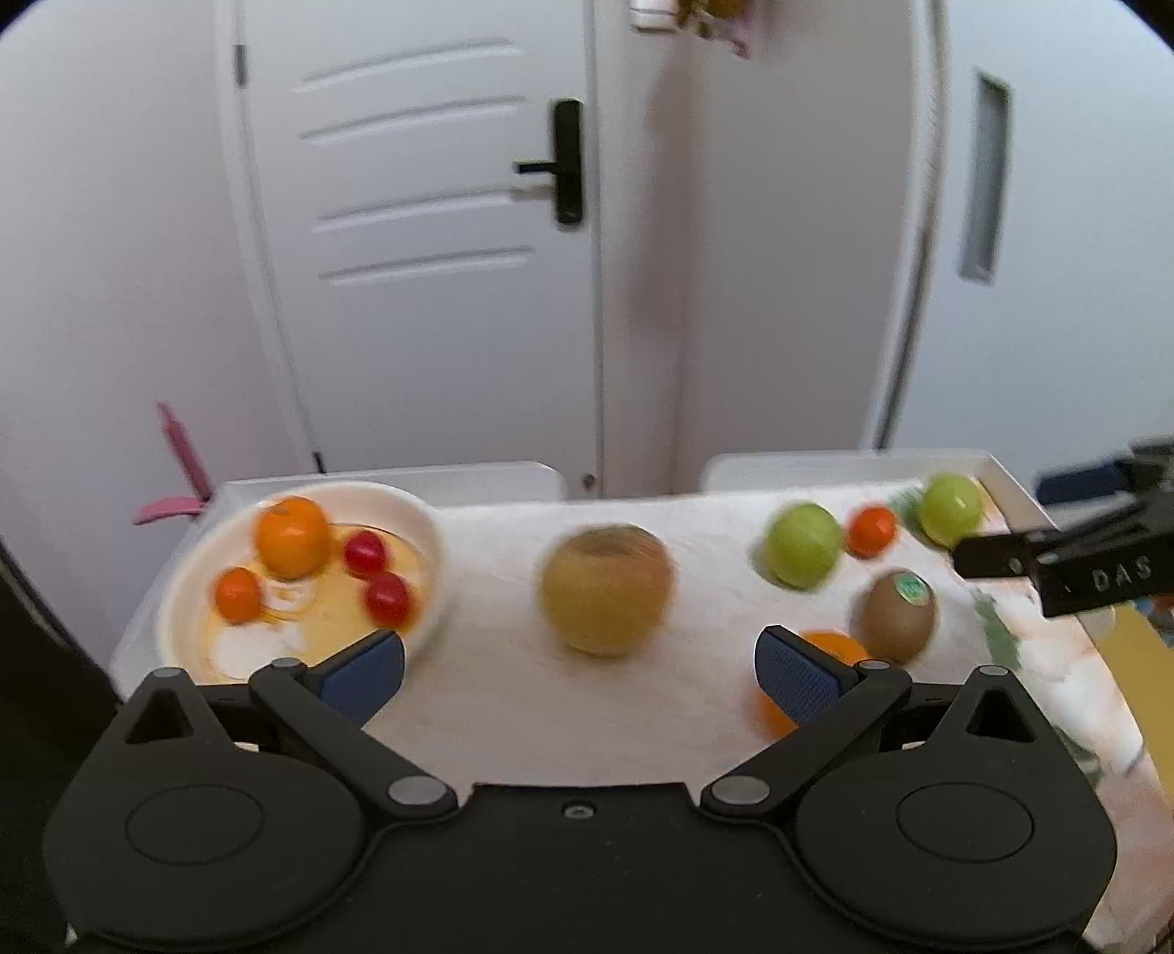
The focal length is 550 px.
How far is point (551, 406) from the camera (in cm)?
132.6
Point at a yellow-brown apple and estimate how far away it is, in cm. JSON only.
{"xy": [606, 589], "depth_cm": 26.7}
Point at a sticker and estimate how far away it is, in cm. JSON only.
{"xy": [913, 588], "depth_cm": 27.8}
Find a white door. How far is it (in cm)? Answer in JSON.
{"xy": [426, 221], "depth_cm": 103.1}
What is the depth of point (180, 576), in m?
0.299
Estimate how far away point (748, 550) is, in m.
0.365
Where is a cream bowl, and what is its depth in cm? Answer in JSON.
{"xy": [184, 580], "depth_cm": 30.0}
